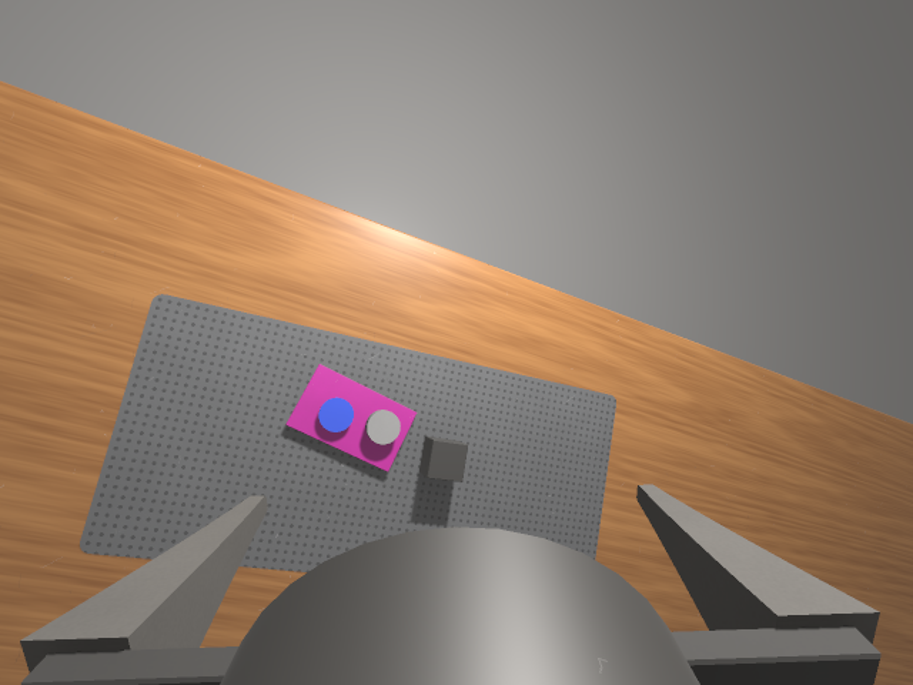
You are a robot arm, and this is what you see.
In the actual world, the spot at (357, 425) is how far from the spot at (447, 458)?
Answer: 98 millimeters.
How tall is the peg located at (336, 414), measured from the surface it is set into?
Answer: 9 millimeters.
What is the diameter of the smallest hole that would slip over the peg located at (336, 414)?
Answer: 34 millimeters.
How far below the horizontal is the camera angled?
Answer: 72°.
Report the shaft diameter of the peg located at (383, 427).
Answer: 34 millimeters.
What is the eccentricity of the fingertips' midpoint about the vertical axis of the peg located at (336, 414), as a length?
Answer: 17 millimeters.
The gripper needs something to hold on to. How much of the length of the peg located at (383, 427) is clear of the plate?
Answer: 15 millimeters.
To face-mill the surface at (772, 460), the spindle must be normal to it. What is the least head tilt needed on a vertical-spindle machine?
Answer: 0°.
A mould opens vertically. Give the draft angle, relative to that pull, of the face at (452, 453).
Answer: 90°.
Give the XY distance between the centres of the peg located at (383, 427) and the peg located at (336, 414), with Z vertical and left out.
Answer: 48 millimeters.
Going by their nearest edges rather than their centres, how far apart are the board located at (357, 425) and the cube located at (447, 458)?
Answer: 21 millimeters.
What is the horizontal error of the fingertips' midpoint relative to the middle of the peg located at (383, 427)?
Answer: 31 millimeters.
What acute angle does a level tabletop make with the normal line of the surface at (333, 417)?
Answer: 90°.
